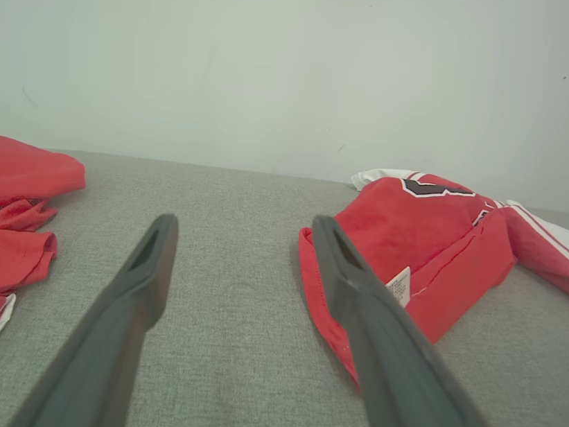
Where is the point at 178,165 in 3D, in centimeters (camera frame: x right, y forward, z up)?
(-13.8, 42.7, 6.3)

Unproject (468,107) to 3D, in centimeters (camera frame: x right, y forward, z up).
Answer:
(33.6, 66.5, 19.7)

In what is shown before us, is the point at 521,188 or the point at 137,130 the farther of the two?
the point at 521,188

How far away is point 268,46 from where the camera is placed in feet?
1.783

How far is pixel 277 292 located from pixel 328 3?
482 millimetres

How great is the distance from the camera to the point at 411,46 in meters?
0.589

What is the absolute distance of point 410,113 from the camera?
2.135 ft

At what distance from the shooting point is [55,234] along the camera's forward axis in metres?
0.245

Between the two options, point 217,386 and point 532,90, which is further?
point 532,90

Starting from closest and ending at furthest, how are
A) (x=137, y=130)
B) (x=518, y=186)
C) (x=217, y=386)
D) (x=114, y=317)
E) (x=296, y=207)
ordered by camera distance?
(x=114, y=317) → (x=217, y=386) → (x=296, y=207) → (x=137, y=130) → (x=518, y=186)

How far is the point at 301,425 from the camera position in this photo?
0.193m

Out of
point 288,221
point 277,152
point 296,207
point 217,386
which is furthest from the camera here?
point 277,152

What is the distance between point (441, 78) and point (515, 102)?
165 mm

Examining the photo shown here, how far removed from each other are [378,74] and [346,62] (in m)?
0.062

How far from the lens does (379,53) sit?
585 mm

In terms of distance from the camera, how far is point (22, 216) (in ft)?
0.794

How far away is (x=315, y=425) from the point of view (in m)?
0.195

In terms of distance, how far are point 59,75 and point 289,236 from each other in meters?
0.486

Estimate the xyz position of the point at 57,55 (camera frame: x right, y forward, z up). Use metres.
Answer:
(-0.368, 0.485, 0.258)

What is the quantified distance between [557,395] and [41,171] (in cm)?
43.9

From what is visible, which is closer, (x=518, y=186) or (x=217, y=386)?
(x=217, y=386)

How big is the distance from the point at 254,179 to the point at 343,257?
1.144 ft

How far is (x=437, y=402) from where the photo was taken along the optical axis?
0.060 m
